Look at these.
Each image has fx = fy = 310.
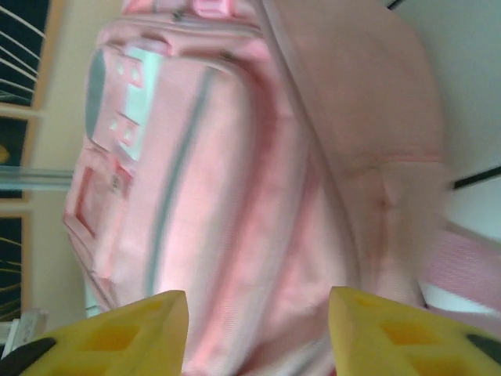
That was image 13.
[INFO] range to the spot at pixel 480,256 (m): 0.130
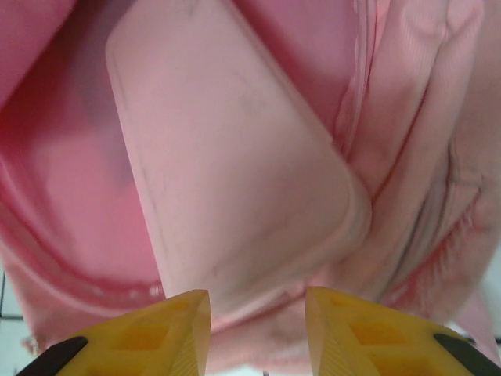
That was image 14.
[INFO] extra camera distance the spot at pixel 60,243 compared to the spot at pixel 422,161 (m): 0.092
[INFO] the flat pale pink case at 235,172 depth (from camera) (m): 0.122
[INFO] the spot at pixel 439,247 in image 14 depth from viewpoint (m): 0.110
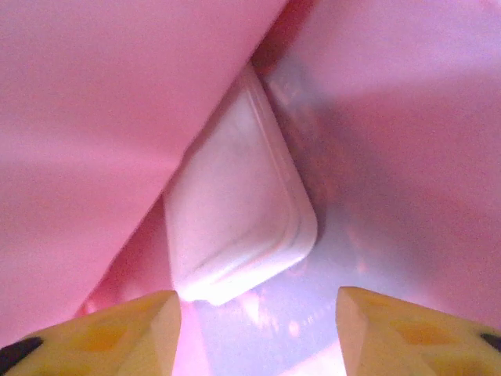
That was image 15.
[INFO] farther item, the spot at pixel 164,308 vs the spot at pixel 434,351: spot at pixel 164,308
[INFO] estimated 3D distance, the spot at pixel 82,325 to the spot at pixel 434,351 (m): 0.074
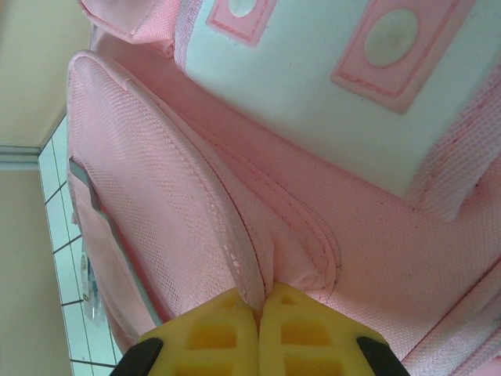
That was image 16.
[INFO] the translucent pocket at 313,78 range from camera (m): 0.092
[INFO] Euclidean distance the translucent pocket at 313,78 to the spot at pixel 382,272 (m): 0.062
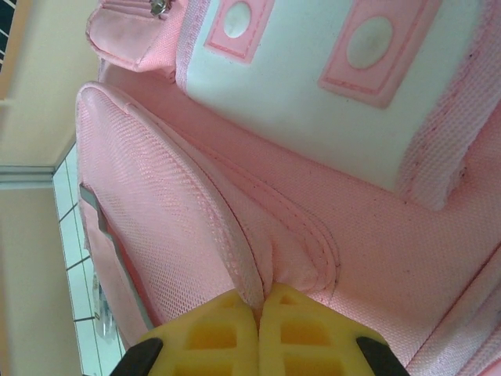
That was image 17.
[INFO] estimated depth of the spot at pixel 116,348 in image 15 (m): 0.061
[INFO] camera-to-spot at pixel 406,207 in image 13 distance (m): 0.150
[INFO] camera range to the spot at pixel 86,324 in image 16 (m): 0.503
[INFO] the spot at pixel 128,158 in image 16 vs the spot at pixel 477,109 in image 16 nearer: spot at pixel 477,109 in image 16
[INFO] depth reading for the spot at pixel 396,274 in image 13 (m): 0.148
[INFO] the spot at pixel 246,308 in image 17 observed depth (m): 0.076
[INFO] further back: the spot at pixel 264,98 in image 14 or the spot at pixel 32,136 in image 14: spot at pixel 32,136 in image 14
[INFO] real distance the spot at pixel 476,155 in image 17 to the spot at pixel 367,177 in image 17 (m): 0.028
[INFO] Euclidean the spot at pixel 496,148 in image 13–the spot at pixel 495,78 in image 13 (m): 0.029
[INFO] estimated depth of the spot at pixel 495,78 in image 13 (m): 0.128
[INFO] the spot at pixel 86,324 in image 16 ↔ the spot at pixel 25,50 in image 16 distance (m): 0.418
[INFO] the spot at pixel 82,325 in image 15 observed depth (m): 0.070
